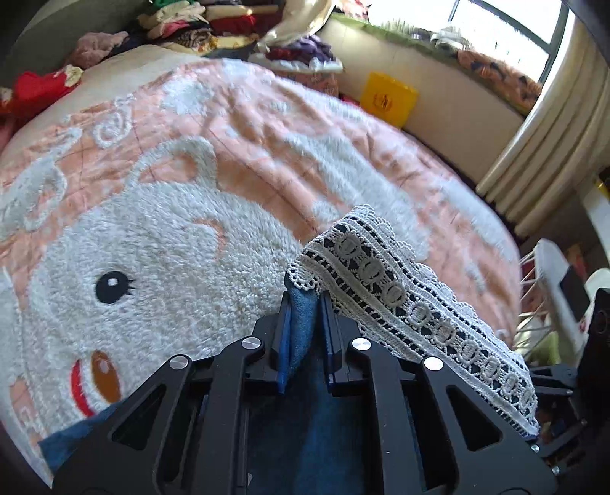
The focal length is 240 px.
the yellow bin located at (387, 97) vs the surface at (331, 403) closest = The surface at (331, 403).
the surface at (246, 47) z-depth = 1062 millimeters.
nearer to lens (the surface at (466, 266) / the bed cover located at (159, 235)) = The bed cover located at (159, 235).
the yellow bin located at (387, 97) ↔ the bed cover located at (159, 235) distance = 1408 millimeters.
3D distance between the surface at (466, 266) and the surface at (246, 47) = 1616 millimeters.
